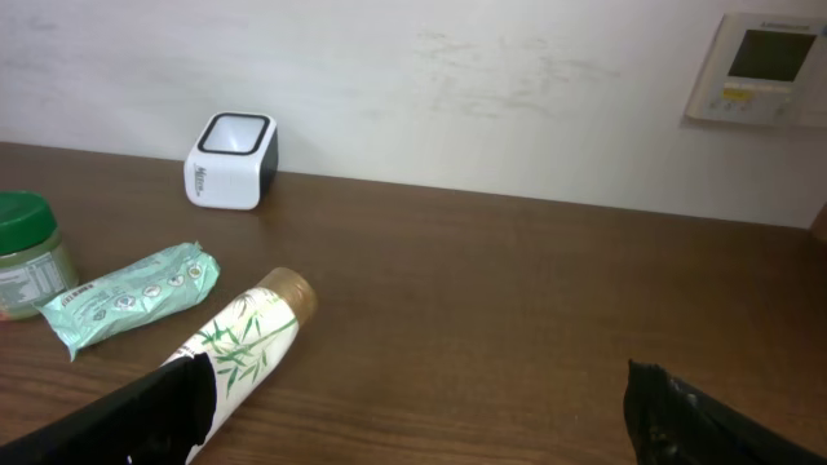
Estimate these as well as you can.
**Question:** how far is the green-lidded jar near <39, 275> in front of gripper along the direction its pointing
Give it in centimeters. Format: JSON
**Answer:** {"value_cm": 20}

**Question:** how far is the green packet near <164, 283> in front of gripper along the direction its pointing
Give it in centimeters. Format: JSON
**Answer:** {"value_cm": 21}

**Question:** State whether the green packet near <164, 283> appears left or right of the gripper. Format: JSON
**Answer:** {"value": "left"}

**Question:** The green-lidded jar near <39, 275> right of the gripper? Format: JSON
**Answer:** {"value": false}

